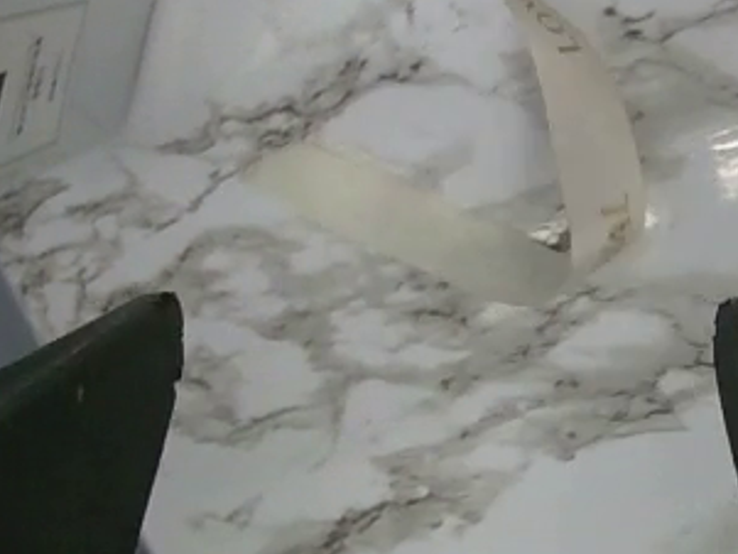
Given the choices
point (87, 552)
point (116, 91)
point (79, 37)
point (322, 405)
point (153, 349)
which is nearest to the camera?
point (87, 552)

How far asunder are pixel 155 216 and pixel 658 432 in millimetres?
198

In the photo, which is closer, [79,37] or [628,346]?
[79,37]

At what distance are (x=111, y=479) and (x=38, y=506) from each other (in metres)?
0.020

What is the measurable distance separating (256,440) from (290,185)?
106mm

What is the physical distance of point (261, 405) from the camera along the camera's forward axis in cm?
37.9

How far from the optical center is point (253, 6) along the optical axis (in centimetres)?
32.0

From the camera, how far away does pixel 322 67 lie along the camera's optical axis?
32.2 centimetres

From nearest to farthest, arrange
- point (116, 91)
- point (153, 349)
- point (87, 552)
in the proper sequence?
point (87, 552)
point (153, 349)
point (116, 91)

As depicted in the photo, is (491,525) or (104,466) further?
(491,525)

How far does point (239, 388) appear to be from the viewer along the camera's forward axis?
1.242 feet

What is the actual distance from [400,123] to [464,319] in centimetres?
7.4

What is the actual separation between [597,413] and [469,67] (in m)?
0.132

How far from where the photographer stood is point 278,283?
35.7cm

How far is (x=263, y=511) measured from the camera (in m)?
0.398

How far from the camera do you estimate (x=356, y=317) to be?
35.4 centimetres

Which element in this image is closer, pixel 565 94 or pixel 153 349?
pixel 153 349

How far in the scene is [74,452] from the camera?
0.119 m

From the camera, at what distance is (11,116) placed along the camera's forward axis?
27.1 cm

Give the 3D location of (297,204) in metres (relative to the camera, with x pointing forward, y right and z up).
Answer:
(0.343, -0.024, 0.026)

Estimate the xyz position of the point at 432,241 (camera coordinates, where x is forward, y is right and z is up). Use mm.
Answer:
(335, 23, 13)

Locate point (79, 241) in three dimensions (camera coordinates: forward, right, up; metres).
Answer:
(0.372, -0.106, 0.014)

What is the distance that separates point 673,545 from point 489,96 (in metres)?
0.182
